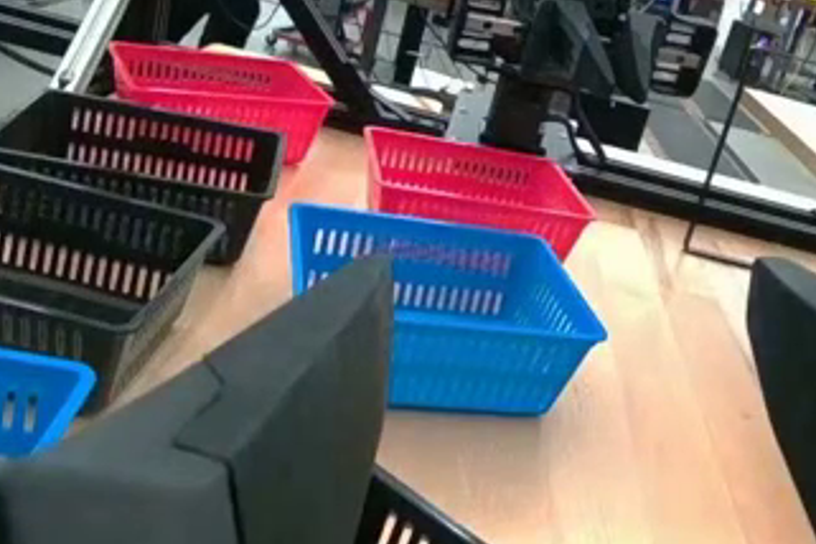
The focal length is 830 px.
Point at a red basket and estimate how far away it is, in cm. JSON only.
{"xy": [250, 102], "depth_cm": 63.5}
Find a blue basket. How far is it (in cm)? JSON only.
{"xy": [499, 331], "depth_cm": 39.3}
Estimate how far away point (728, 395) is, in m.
0.503
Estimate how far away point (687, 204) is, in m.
0.784
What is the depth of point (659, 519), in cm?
38.4
